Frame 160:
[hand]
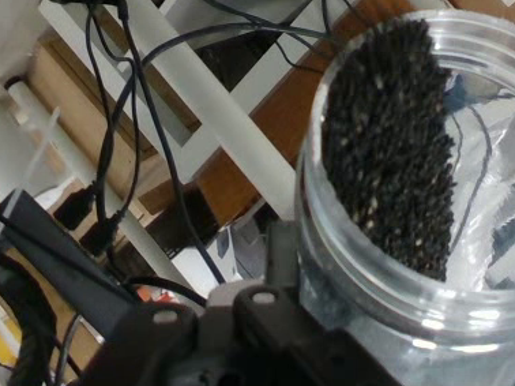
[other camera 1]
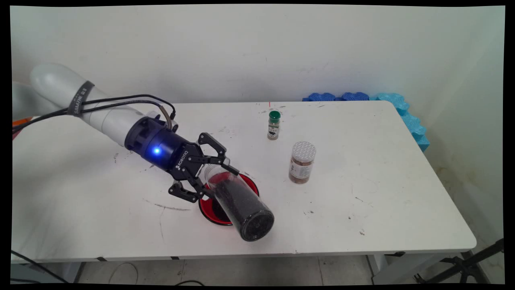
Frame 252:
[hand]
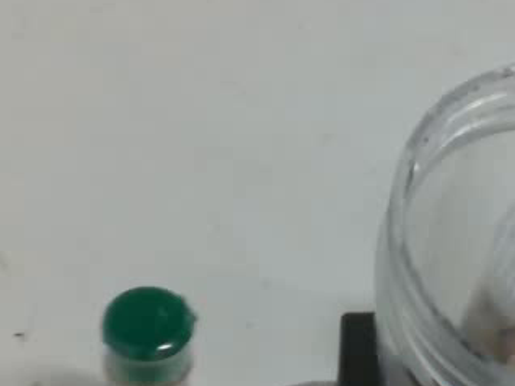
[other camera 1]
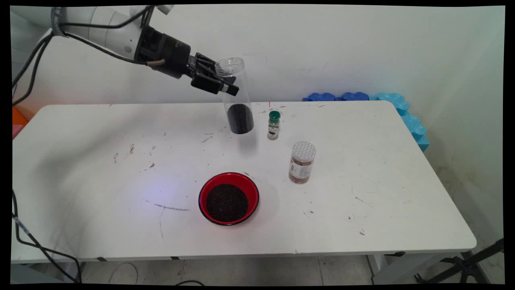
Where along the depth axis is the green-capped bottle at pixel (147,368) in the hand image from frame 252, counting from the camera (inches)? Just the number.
15.8

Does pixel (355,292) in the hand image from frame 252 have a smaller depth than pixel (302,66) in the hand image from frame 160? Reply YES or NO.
YES

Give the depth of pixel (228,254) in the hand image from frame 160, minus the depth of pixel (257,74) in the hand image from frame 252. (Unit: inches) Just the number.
37.1

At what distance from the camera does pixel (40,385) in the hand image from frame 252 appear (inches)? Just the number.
19.5

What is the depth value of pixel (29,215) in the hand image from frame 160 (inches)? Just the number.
19.3

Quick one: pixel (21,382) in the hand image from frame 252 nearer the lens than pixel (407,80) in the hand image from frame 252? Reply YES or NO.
YES

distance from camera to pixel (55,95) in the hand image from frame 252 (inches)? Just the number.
24.8

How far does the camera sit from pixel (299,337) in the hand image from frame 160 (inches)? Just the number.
5.0

